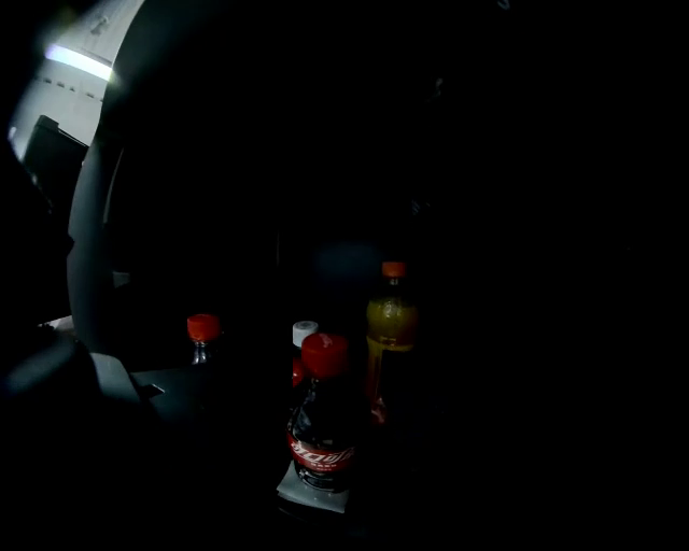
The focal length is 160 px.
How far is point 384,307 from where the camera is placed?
16.0 centimetres

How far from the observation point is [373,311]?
168 millimetres

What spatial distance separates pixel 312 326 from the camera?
0.552ft

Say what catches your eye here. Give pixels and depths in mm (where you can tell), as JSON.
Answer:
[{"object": "cola bottle", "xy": [322, 420]}, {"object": "white-capped bottle", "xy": [305, 334]}, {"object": "orange bottle", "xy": [390, 323], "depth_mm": 154}]
